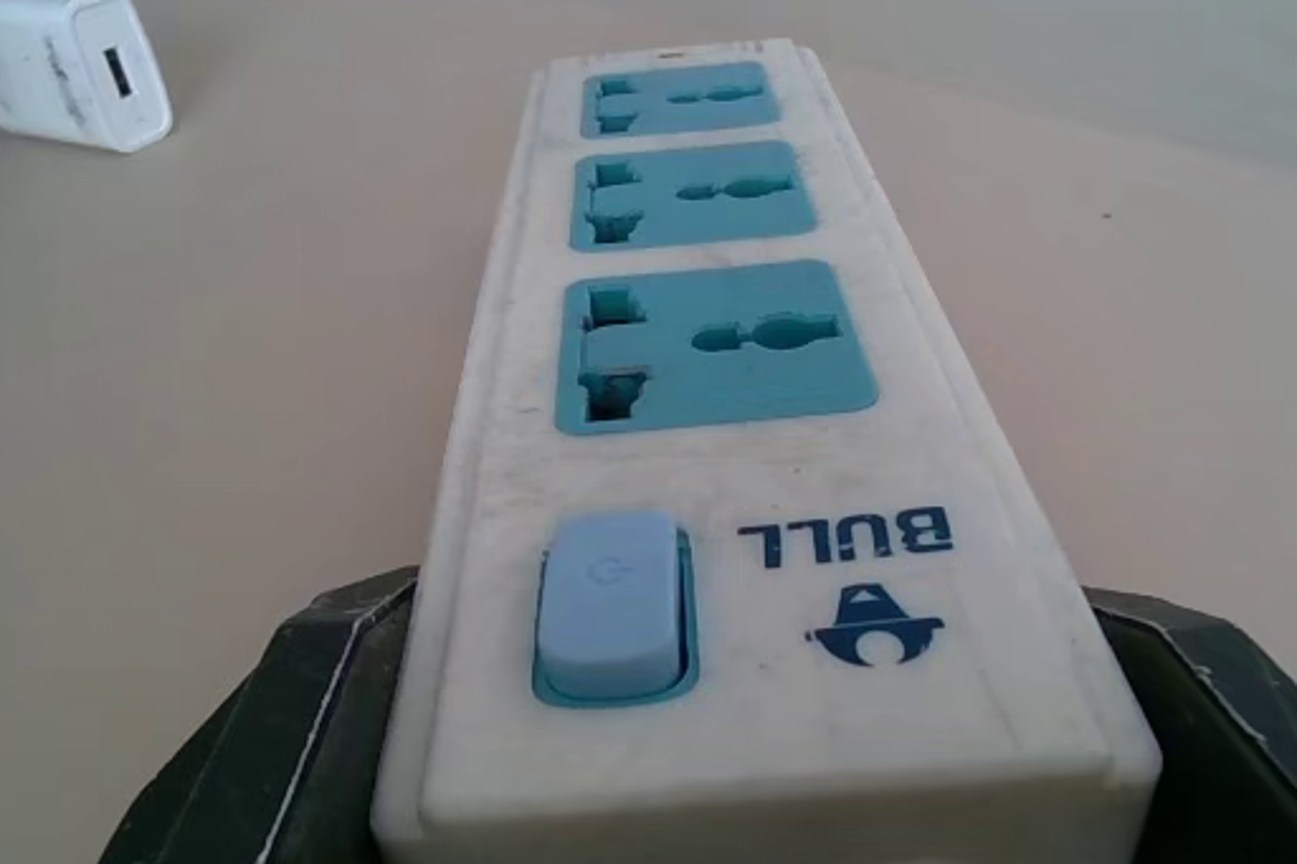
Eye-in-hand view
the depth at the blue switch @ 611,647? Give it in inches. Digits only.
2.8
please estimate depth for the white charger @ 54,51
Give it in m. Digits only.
0.243
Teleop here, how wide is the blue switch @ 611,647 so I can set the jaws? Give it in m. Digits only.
0.010
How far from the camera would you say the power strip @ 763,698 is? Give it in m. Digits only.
0.070
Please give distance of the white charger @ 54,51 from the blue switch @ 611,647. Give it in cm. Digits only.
25.6
